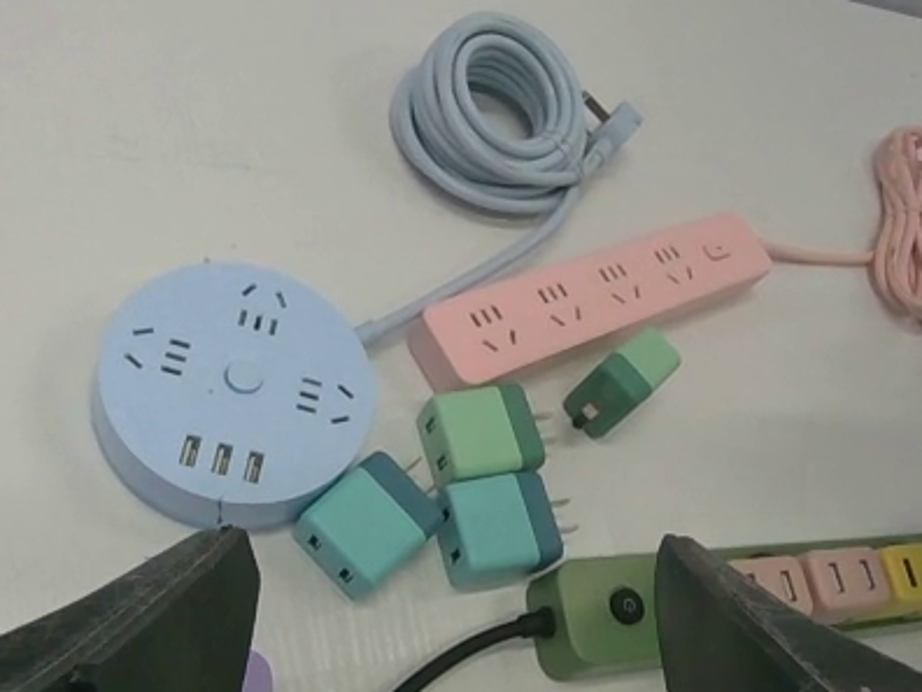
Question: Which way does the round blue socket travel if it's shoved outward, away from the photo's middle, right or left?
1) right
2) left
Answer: 2

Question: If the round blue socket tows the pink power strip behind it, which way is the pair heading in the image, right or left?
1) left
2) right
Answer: 1

